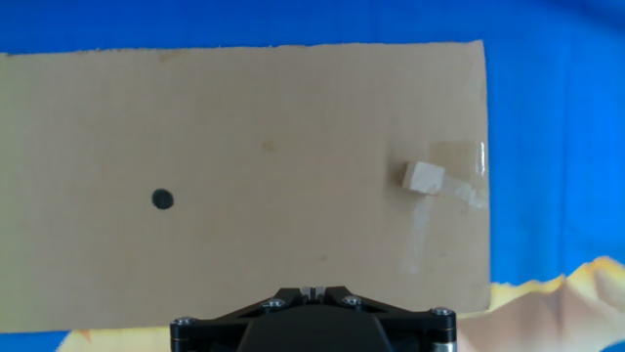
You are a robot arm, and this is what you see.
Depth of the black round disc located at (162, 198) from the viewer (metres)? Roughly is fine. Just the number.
0.46

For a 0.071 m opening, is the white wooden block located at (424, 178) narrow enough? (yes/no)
Yes.

